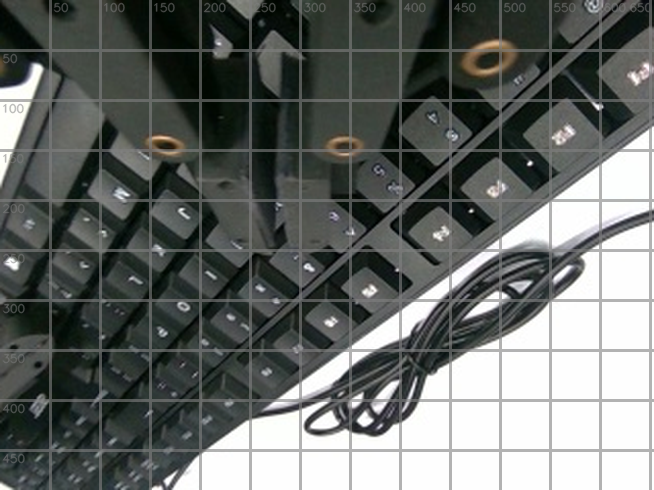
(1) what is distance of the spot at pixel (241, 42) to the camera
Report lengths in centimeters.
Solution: about 10.3 cm
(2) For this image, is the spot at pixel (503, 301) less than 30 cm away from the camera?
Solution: yes
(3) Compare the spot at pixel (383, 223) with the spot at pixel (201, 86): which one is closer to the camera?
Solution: the spot at pixel (201, 86)
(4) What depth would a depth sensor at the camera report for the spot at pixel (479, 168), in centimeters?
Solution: about 11.2 cm
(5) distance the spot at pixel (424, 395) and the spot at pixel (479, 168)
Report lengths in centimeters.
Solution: about 11.6 cm
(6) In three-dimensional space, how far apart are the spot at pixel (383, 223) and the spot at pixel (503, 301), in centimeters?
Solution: about 5.9 cm
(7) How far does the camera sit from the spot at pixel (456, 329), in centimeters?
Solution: about 16.4 cm
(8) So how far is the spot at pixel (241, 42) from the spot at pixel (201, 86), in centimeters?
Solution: about 4.1 cm
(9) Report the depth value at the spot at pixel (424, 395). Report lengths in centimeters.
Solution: about 19.2 cm
